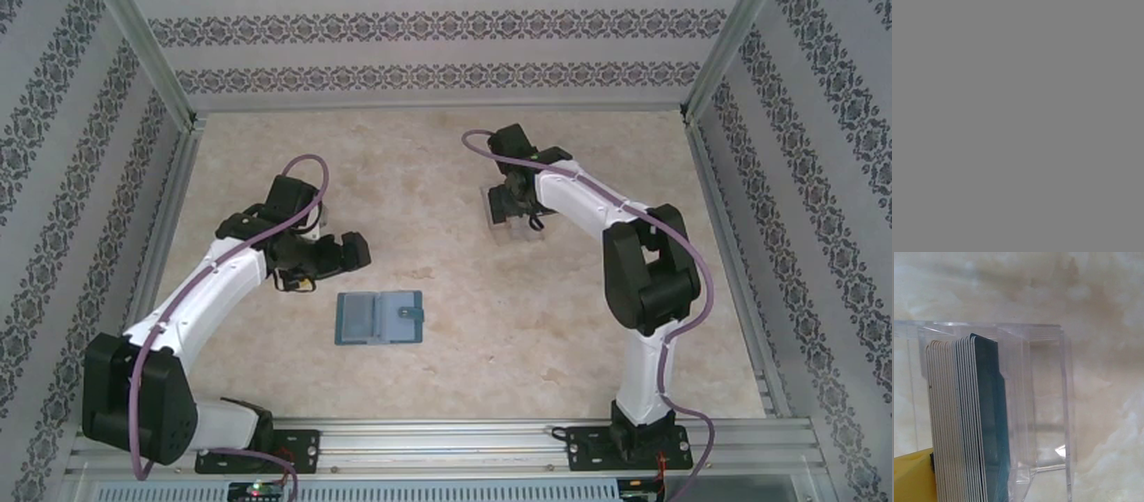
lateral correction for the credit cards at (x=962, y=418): left
